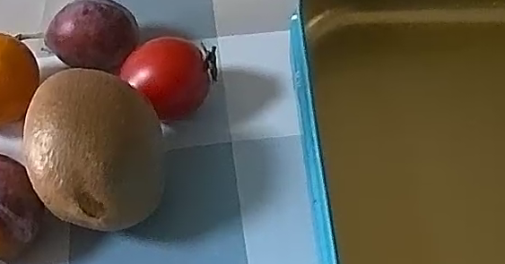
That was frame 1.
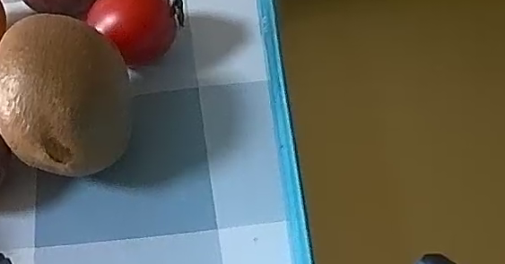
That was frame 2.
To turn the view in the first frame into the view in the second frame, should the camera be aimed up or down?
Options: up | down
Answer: down
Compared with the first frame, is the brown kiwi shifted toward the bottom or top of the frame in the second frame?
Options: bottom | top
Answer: top
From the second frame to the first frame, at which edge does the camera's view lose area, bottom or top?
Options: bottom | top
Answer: bottom
